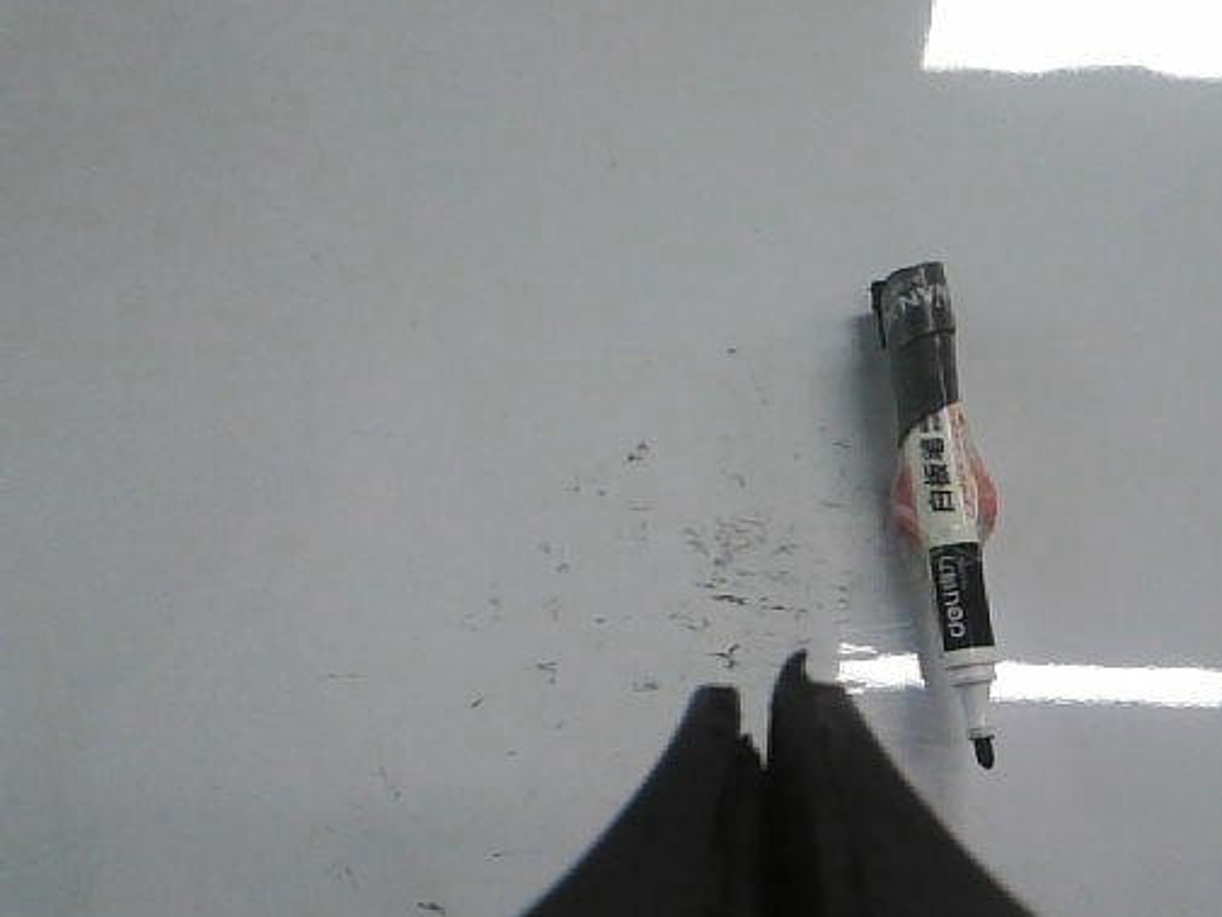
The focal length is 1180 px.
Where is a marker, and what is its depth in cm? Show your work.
Pixel: (944, 492)
Endpoints: (896, 520), (995, 510)
Size in pixels = √((995 - 896)² + (520 - 510)²) = 100 px
Physical size ≈ 2.7 cm
Depth = focal length × physical size / size in pixels = 1180 × 2.7 / 100 = 31.9 cm
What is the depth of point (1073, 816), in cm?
32.7
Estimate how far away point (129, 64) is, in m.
0.366
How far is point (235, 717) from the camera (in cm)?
32.7
